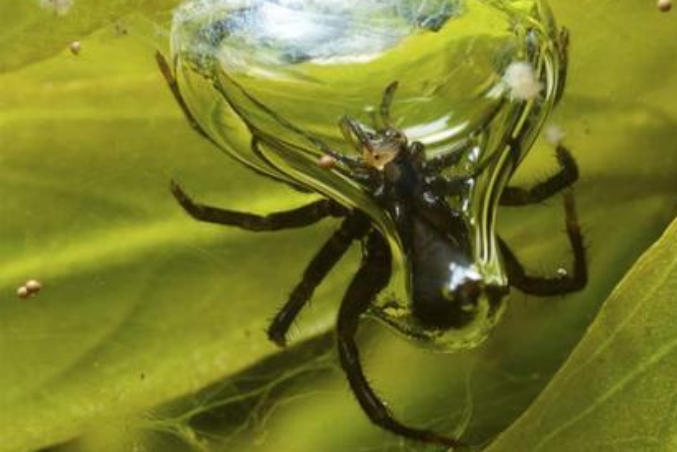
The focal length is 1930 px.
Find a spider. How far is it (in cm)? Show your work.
Position in the image: (417, 231)
Edge pixels: (173, 182), (582, 287)
Apparent size = √((582 - 173)² + (287 - 182)²) = 422 px
Actual size ≈ 2.3 cm
Distance = focal length · actual size / apparent size = 1930 · 2.3 / 422 = 10.5 cm
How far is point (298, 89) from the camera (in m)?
0.104
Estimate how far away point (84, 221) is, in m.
0.110
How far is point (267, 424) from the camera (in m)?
0.109
